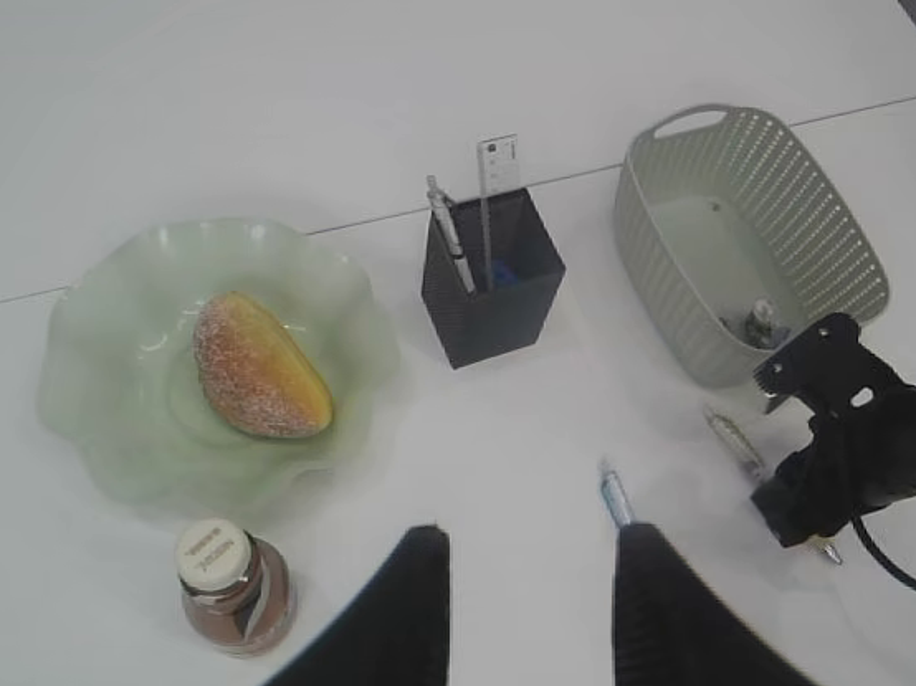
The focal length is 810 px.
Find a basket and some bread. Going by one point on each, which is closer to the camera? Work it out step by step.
Basket: pixel (728, 215), depth ≈ 74.3 cm
Bread: pixel (262, 384), depth ≈ 52.7 cm
Comparison: 52.7 < 74.3
Answer: bread
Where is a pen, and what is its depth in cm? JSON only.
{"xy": [435, 194], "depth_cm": 53.4}
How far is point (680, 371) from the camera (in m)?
0.663
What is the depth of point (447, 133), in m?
0.734
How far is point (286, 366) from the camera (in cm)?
53.9
